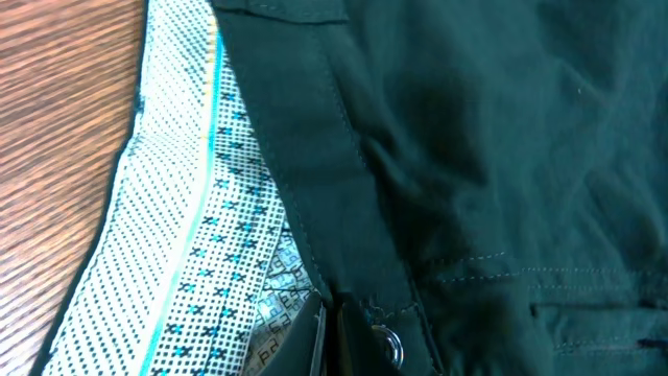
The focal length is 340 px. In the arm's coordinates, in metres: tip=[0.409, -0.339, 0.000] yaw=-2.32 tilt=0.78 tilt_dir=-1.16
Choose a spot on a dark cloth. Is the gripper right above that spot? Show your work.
Dark cloth: pixel (460, 118)
Where the gripper would land: (326, 307)
Error right in the picture: about 0.051 m
Error up in the picture: about 0.066 m
Picture right, in the arm's axes = (cos(yaw), sin(yaw)) = (cos(-2.32), sin(-2.32)) = (-0.681, -0.732)
Picture up, in the arm's axes = (-sin(yaw), cos(yaw)) = (0.732, -0.681)
Move = error right * picture right + error up * picture up = 0.051 * (-0.681, -0.732) + 0.066 * (0.732, -0.681) = (0.014, -0.082) m
New position = tip + move = (0.409, -0.339) + (0.014, -0.082) = (0.423, -0.421) m
Distance to move = sqrt(0.014^2 + (-0.082)^2) = 0.083 m
Lined up (within 0.02 m)? 0.083 >= 0.02, so no
